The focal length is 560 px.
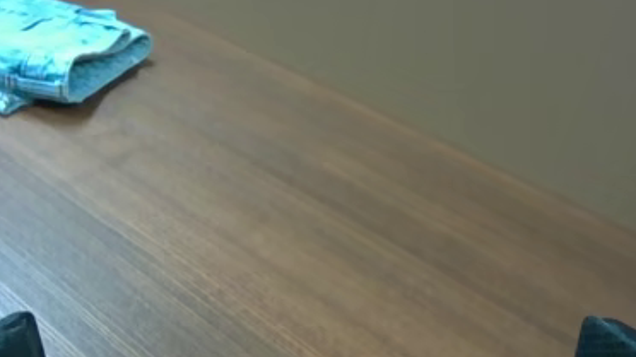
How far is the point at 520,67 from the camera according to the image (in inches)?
22.46

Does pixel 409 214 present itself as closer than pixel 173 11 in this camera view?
Yes

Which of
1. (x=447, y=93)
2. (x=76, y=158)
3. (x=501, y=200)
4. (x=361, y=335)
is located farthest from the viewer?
(x=447, y=93)

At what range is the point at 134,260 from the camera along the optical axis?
14.44 inches

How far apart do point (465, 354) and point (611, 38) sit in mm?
342

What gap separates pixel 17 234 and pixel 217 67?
36.8 cm

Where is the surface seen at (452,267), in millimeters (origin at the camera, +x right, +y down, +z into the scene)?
(107, 70, 447)

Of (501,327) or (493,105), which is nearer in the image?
(501,327)

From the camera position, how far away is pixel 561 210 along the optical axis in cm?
57.3

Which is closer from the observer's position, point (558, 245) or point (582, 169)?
point (558, 245)

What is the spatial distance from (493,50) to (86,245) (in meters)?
0.437

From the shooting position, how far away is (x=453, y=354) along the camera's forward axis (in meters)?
0.368

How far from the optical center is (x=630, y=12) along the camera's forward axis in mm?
501

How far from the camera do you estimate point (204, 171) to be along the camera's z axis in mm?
475

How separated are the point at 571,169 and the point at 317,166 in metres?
0.274

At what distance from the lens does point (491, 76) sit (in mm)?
590

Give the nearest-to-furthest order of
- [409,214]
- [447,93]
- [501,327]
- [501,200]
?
[501,327] < [409,214] < [501,200] < [447,93]

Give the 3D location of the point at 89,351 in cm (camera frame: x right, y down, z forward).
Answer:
(-12.2, 9.2, 30.3)

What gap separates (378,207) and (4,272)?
29.0 cm

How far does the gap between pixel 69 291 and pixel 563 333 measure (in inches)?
13.35

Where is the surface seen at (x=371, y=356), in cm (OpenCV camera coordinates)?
(3.3, 10.9, 34.9)

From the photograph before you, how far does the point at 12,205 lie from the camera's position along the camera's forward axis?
15.04 inches

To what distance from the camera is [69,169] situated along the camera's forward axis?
1.414ft
